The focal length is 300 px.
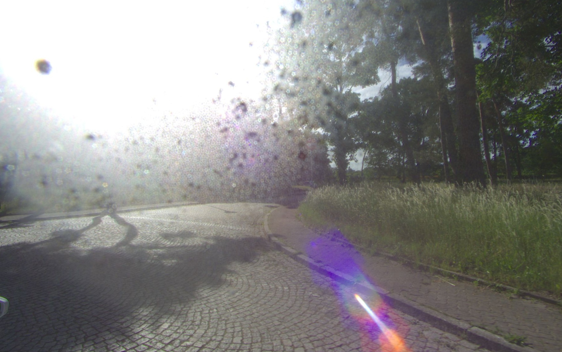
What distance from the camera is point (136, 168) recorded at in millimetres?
43639

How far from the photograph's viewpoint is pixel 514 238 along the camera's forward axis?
4.79 m

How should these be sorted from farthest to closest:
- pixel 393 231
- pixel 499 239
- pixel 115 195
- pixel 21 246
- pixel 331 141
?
1. pixel 331 141
2. pixel 115 195
3. pixel 21 246
4. pixel 393 231
5. pixel 499 239

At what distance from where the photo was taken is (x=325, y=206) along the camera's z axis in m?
9.74

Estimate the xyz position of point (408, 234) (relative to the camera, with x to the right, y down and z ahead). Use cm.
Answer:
(255, 111, 606)

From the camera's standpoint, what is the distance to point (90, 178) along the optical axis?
162 ft

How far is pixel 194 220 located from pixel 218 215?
1693 mm

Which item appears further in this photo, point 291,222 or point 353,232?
point 291,222

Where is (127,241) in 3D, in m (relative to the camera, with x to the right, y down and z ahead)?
(-3.99, 1.64, 7.80)

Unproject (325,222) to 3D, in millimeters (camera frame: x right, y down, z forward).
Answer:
(1299, 1302, 8783)

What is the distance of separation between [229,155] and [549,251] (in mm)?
44900

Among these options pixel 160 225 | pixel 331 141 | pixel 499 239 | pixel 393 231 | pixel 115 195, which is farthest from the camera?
pixel 331 141

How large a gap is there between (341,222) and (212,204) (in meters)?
12.1

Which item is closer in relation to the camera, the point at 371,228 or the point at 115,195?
the point at 371,228

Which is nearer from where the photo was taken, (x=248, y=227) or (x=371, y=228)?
(x=371, y=228)

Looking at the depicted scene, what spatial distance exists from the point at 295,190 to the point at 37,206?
26.7 m

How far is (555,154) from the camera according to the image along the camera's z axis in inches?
588

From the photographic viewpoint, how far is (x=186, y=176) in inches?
1558

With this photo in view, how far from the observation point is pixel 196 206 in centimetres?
1829

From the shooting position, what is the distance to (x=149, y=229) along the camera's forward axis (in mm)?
9674

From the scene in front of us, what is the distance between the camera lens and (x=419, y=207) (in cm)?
664

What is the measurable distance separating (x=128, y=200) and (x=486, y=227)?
62.0 ft

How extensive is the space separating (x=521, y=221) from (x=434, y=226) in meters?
1.30
